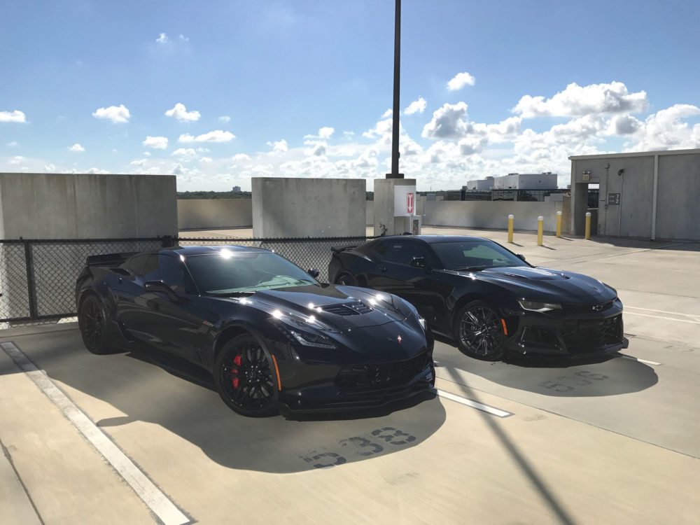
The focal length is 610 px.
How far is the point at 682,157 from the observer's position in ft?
68.2

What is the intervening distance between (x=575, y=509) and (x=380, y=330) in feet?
6.42

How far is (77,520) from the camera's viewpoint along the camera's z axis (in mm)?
3357

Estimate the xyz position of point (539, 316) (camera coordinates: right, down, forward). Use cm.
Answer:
(189, 54, 610)

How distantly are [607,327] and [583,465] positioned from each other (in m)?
2.58

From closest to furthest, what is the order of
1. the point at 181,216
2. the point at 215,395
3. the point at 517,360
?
the point at 215,395
the point at 517,360
the point at 181,216

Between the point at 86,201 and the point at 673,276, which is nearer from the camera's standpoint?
the point at 86,201

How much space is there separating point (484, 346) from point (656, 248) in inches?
592

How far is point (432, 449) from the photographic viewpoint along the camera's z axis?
168 inches

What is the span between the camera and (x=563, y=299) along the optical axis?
6.15 metres

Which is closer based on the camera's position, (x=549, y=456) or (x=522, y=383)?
(x=549, y=456)

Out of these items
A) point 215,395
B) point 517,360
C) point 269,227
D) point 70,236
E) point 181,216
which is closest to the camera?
point 215,395

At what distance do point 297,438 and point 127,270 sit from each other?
3.14 meters

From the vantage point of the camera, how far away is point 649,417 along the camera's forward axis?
4934 mm

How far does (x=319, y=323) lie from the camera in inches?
187

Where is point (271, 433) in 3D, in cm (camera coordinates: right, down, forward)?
(-58, 127, 454)

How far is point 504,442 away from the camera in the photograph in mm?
4391

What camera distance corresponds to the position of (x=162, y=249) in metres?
6.39

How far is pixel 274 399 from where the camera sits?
4539 mm

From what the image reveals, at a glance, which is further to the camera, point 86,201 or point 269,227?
point 269,227

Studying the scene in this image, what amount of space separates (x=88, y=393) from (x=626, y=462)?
14.6ft

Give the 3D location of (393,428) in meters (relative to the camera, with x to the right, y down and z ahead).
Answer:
(0.33, 1.27, 4.64)

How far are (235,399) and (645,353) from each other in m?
4.84
